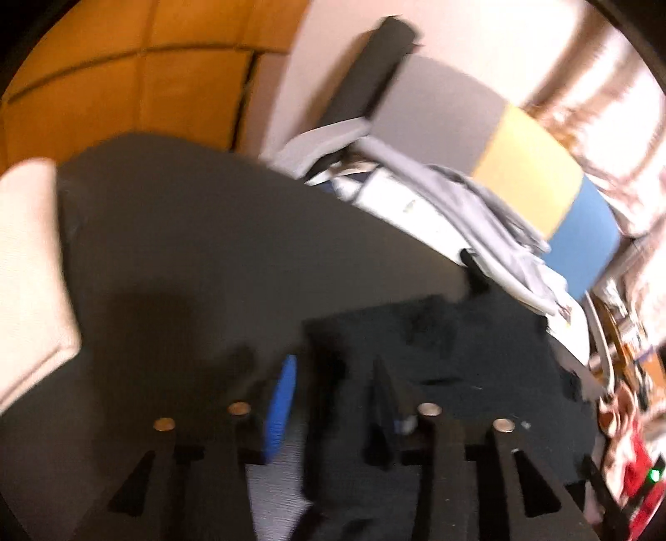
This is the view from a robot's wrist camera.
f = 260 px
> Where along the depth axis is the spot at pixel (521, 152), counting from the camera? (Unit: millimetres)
586 millimetres
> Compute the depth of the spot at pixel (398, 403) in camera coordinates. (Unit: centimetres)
8 centimetres
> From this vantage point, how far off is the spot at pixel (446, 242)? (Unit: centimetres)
56 centimetres
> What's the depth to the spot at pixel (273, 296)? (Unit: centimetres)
19 centimetres
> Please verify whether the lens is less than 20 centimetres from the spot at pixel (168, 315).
Yes
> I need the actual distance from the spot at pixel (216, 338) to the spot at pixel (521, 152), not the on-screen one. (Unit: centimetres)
97 centimetres
